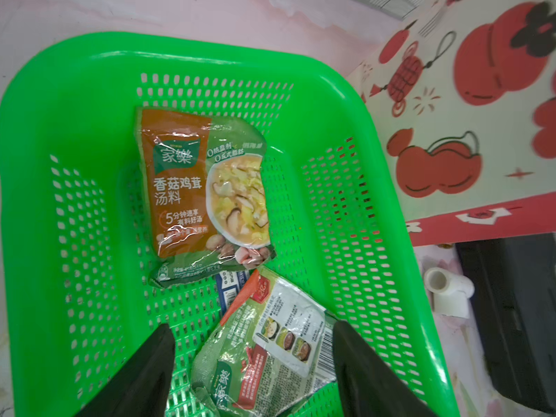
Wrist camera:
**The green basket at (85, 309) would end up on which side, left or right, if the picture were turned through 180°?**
Right.

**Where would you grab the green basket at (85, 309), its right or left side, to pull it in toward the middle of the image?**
Right.

